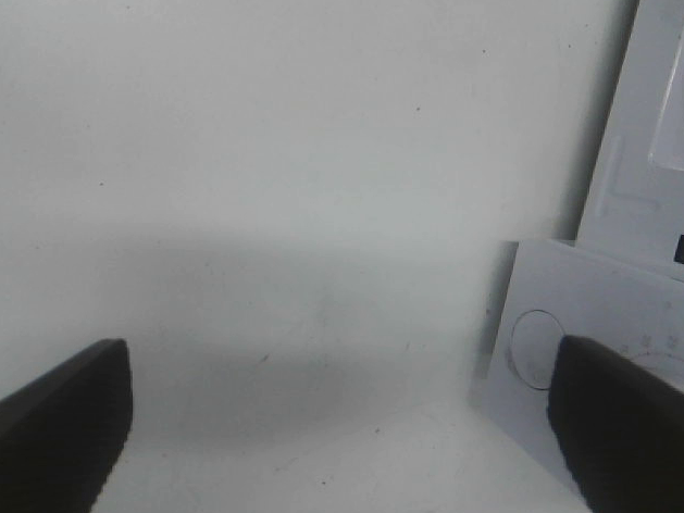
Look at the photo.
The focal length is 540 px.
If you measured from the camera, would pixel <637, 227> or pixel <407, 261> be closer?
Pixel <637, 227>.

Along the viewing direction, how far away is pixel <174, 173>? In centimeters, please.
Roughly 22.2 cm.

Find the real distance, not the image one, between pixel <174, 173> and pixel <465, 427>. In centimeters, please.
Roughly 21.0 cm.

depth from camera for pixel <54, 30>
In centimeters, please.
Roughly 19.6 cm.

Find the depth of pixel <465, 427>. In centimeters, please.
Roughly 31.2 cm.

Along the viewing direction, how far away is pixel <412, 443>? In centimeters, please.
Roughly 30.1 cm.

